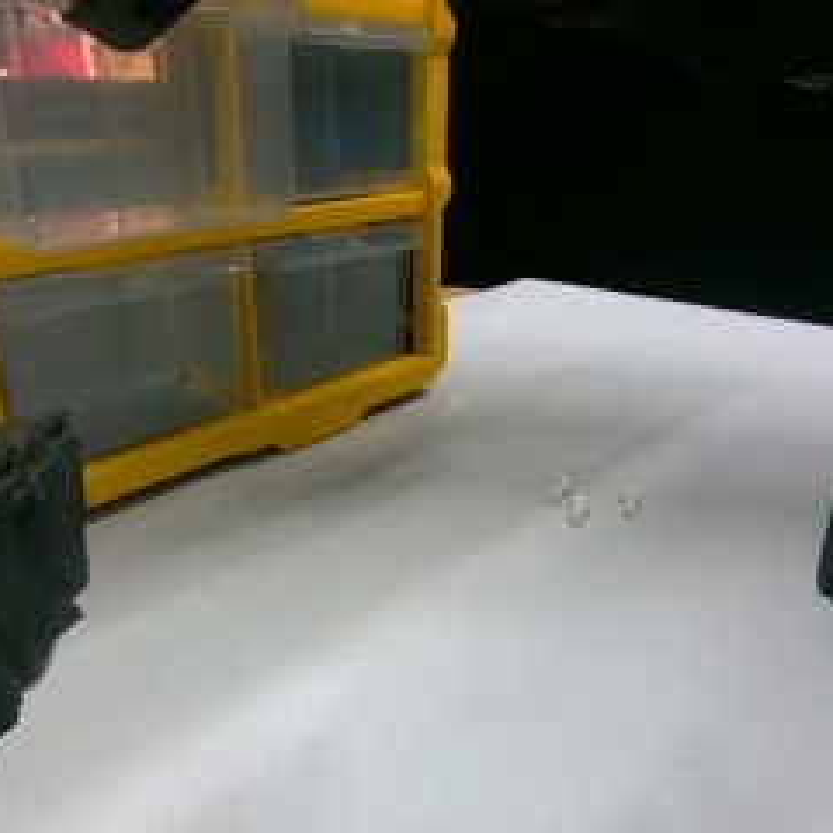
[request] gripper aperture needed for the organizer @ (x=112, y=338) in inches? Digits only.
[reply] 4.2
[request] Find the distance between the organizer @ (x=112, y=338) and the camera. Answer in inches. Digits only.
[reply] 12.4
